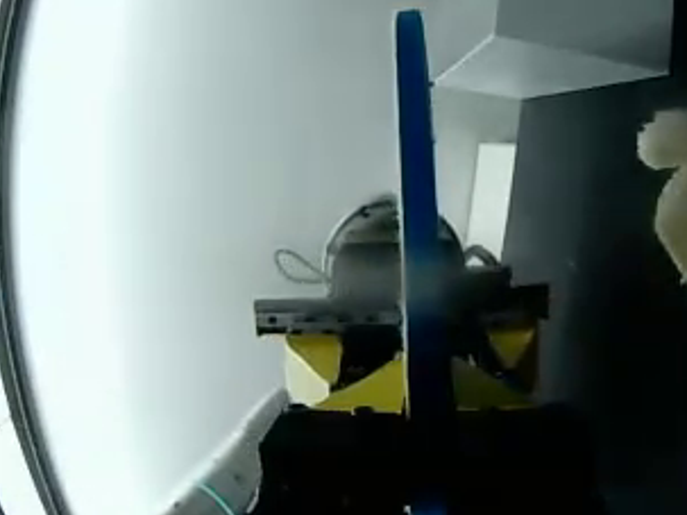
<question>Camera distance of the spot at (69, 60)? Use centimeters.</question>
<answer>147.1 centimeters</answer>
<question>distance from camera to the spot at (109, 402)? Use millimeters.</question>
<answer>1815 millimeters</answer>
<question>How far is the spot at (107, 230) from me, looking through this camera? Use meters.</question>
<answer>1.624 meters</answer>
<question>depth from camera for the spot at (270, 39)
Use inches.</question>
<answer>55.2 inches</answer>
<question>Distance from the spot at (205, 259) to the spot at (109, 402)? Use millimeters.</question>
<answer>836 millimeters</answer>
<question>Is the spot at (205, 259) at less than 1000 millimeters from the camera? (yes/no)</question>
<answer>no</answer>
